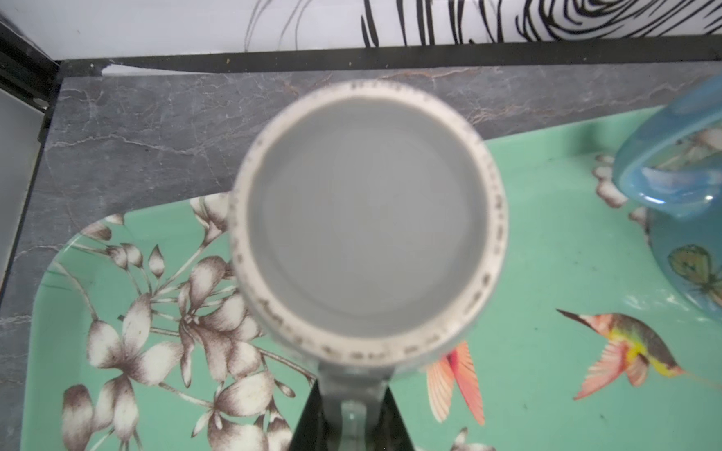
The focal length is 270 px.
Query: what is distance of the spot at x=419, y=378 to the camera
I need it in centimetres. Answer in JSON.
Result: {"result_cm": 14}
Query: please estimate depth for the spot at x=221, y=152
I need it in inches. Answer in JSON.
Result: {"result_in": 7}
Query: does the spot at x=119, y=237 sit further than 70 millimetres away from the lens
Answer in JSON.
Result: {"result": true}
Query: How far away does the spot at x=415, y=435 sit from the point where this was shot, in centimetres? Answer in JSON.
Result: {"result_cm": 13}
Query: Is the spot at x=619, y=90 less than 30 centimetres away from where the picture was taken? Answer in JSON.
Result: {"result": true}
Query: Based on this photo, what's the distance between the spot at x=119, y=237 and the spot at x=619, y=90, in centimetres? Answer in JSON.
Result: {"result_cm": 31}
